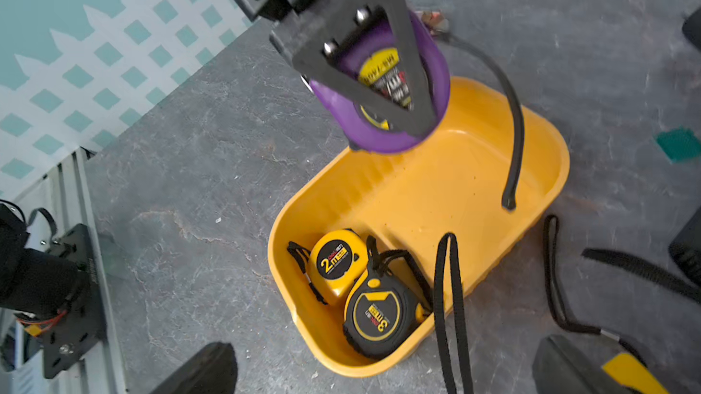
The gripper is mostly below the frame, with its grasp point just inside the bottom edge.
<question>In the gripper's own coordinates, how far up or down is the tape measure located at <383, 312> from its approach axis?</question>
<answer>11.2 centimetres down</answer>
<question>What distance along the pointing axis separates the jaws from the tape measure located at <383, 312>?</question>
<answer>12.5 centimetres</answer>
